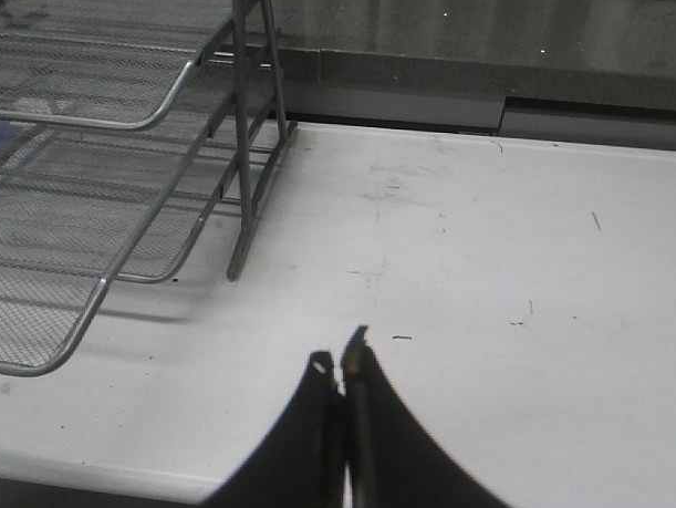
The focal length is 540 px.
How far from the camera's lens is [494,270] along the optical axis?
19.56 inches

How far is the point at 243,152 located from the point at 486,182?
0.915 feet

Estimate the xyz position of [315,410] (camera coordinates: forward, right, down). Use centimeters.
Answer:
(8.7, -0.4, 2.5)

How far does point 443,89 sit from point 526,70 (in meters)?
0.09

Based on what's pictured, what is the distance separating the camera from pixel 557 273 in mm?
495

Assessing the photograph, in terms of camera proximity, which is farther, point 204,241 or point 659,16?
point 659,16

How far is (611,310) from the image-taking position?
46.4 centimetres

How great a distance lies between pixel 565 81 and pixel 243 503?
2.143 feet

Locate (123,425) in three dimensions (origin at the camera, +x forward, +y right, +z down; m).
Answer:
(0.367, -0.143, 0.114)

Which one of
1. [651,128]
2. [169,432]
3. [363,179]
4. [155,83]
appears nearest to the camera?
[169,432]

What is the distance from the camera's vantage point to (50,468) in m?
0.35

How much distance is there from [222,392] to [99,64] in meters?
0.27

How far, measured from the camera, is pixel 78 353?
41.1 centimetres

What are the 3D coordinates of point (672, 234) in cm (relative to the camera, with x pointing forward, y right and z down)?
(54.6, 33.0, -2.0)

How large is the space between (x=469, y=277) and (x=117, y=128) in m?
0.31

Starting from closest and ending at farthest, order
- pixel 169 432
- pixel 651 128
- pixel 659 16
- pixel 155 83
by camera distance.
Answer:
pixel 169 432
pixel 155 83
pixel 651 128
pixel 659 16

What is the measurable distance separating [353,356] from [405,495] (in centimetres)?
4.6

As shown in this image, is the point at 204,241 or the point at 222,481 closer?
the point at 222,481

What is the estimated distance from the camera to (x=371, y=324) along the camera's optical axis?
1.454 feet

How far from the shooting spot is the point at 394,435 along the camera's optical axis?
0.262ft

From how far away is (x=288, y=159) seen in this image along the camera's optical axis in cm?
62.8

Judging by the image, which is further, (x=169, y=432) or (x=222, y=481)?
(x=169, y=432)

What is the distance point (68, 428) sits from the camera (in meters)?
0.36
